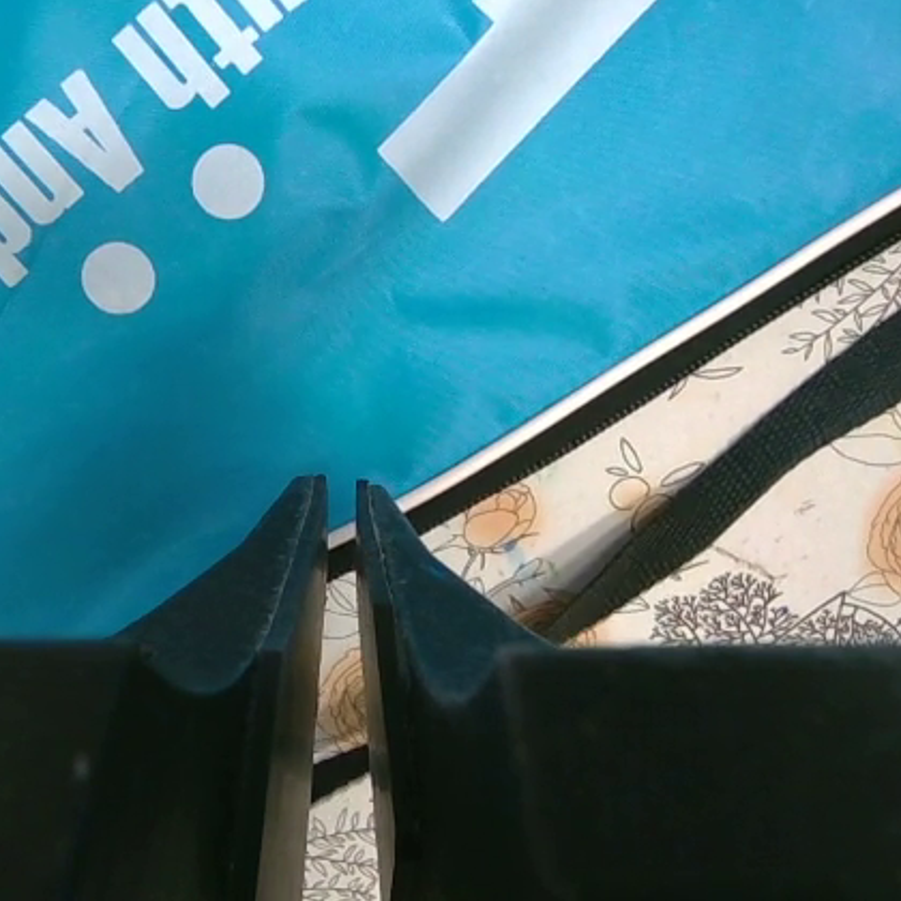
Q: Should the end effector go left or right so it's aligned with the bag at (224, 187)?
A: left
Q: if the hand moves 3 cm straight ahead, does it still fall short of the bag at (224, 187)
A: yes
